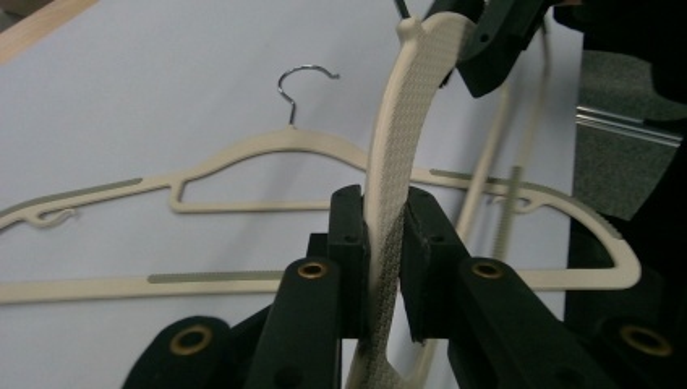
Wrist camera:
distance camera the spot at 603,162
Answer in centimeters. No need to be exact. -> 101 cm from the camera.
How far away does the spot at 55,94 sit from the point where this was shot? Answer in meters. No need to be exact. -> Around 0.30 m.
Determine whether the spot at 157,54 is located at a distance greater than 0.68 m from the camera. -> no
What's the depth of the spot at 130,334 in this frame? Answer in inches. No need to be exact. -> Approximately 7 in.
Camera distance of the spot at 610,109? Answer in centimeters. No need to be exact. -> Around 111 cm.
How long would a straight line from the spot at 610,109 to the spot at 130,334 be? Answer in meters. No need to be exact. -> My estimate is 1.38 m.
